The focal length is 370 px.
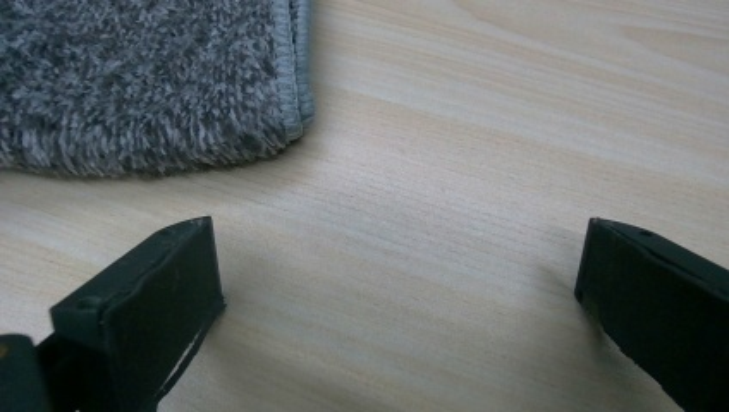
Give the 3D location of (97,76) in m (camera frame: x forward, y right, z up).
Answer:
(0.115, -0.083, 0.041)

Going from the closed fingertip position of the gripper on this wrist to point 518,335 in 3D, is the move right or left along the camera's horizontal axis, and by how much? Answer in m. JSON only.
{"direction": "right", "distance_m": 0.030}

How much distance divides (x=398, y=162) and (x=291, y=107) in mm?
36

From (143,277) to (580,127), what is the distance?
0.131 metres

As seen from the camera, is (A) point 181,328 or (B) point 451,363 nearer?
(A) point 181,328

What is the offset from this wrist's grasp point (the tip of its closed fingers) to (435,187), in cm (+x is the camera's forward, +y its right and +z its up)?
(0.1, 1.3, 1.4)

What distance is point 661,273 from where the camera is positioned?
6.7 centimetres

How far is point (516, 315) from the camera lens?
0.096m

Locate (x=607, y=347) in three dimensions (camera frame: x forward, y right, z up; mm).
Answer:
(93, 62, -35)

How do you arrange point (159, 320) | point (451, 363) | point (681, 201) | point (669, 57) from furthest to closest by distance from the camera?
point (669, 57) → point (681, 201) → point (451, 363) → point (159, 320)

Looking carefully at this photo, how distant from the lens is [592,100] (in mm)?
130

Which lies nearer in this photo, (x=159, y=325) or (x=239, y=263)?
(x=159, y=325)

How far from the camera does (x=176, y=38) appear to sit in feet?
0.403

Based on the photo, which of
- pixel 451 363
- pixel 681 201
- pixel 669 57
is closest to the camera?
pixel 451 363

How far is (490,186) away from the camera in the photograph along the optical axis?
11.4 centimetres

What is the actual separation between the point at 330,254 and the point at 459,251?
36 millimetres

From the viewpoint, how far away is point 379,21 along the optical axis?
148 mm

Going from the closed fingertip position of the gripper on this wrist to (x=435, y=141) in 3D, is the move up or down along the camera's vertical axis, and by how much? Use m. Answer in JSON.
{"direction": "up", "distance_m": 0.029}

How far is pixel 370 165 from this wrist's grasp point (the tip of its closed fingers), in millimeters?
23

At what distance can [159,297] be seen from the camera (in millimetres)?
64

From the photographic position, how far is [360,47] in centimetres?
14.1

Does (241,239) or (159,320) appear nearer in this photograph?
(159,320)

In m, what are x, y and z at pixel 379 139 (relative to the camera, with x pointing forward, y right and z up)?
(0.121, 0.005, 0.022)

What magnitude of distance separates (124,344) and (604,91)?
0.157 metres

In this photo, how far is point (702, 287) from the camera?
0.060 meters

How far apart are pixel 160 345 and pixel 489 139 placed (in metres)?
0.106

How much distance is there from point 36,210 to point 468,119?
0.449ft
